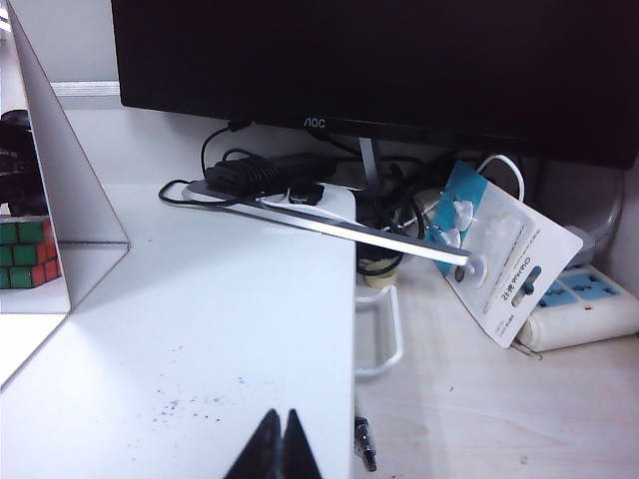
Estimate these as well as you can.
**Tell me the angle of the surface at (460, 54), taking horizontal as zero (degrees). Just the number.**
88

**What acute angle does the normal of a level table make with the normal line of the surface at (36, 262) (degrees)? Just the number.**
83

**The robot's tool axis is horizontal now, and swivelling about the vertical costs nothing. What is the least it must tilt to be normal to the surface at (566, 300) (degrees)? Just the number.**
89

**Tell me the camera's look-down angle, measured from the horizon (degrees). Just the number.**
27

